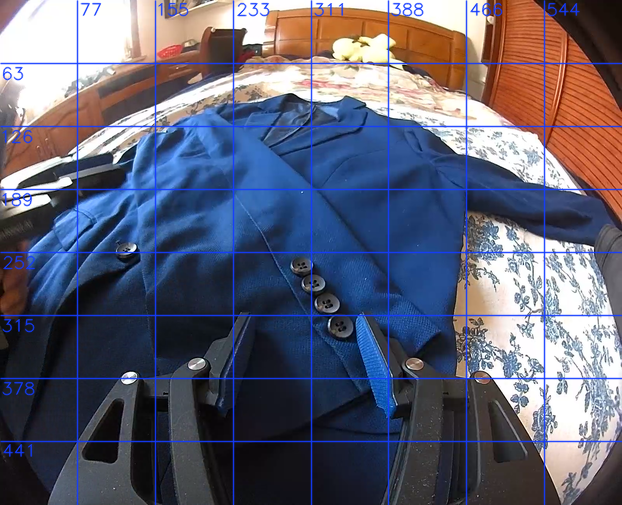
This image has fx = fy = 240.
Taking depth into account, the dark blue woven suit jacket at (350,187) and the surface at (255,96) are 50 centimetres apart.
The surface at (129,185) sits 22 centimetres from the camera.
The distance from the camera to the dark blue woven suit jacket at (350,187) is 20 centimetres.
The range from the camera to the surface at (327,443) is 8 centimetres.
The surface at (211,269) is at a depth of 13 centimetres.
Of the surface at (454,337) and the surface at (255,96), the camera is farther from the surface at (255,96).
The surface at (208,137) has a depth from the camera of 27 centimetres.
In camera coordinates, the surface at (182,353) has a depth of 10 centimetres.
